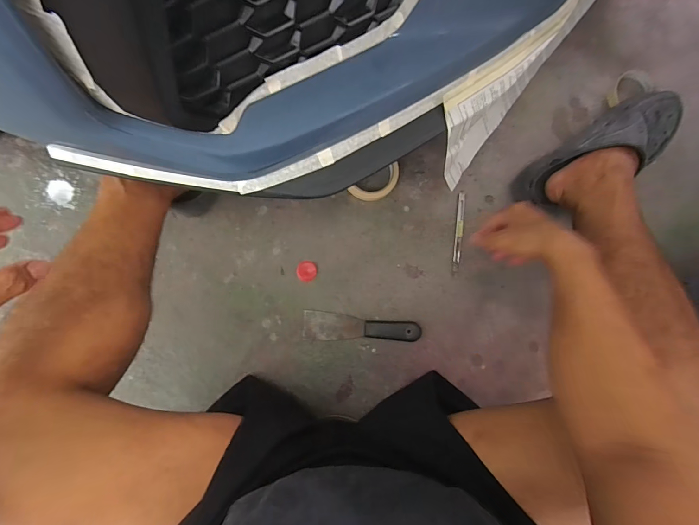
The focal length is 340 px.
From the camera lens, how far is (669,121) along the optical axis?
554 mm

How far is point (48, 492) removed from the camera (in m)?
0.297

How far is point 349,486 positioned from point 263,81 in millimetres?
406

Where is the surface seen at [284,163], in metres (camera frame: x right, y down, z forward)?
(-0.073, -0.112, 0.380)

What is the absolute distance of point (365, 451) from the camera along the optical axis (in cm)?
44.1

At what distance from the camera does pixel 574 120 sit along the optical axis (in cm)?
63.7

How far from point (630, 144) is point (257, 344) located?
66.0cm

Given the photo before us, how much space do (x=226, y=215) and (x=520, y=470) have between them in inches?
21.59

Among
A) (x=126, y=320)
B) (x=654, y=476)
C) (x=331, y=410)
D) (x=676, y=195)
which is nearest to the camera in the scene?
(x=654, y=476)

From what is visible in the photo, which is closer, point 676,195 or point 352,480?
point 352,480

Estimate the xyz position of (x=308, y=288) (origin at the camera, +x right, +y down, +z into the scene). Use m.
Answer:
(-0.071, 0.045, 0.588)

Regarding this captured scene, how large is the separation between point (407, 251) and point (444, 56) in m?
0.312

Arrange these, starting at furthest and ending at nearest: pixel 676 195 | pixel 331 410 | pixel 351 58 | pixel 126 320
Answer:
pixel 676 195 → pixel 331 410 → pixel 126 320 → pixel 351 58

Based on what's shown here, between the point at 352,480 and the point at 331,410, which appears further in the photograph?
the point at 331,410

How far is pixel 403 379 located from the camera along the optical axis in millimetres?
589

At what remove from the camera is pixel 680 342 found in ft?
1.213

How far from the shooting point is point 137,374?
56.3 centimetres

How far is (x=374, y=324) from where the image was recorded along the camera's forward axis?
0.584 m

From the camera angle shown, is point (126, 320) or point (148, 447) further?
point (126, 320)

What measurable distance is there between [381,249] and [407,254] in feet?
0.156

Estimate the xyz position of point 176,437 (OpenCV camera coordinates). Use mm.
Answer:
(-190, 192, 371)

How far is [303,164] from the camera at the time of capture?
15.45 inches

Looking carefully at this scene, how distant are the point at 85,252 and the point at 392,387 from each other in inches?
19.25
